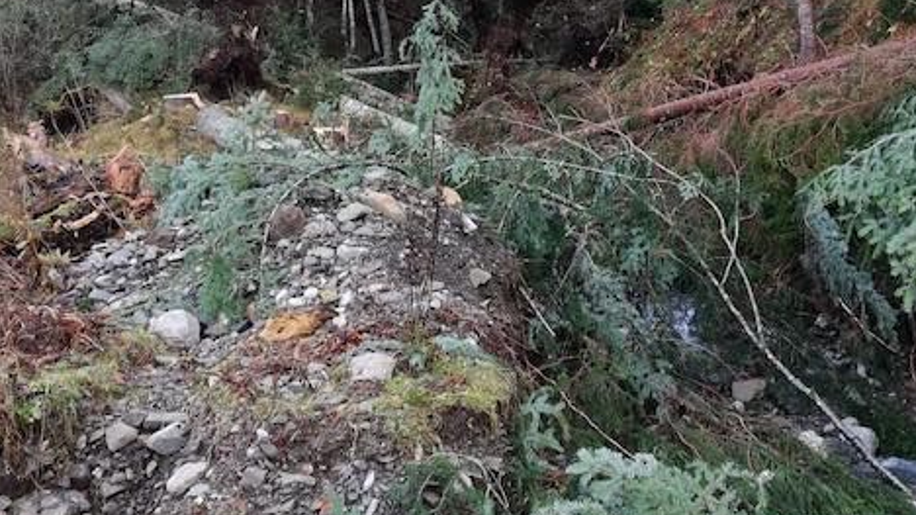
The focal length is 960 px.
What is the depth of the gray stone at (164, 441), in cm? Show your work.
Endpoints: (145, 439), (187, 439)
Physical size ≈ 15.4 cm
Size in pixels = 187 - 145 = 42 px
Distance = focal length · physical size / size in pixels = 960 · 15.4 / 42 = 352.0 cm
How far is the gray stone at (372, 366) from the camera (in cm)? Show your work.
Endpoints: (349, 366), (395, 366)
Physical size ≈ 18.2 cm
Size in pixels = 395 - 349 = 46 px
Distance = focal length · physical size / size in pixels = 960 · 18.2 / 46 = 379.8 cm
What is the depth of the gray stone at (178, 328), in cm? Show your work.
Endpoints: (148, 328), (201, 328)
Physical size ≈ 23.8 cm
Size in pixels = 201 - 148 = 53 px
Distance = focal length · physical size / size in pixels = 960 · 23.8 / 53 = 431.1 cm
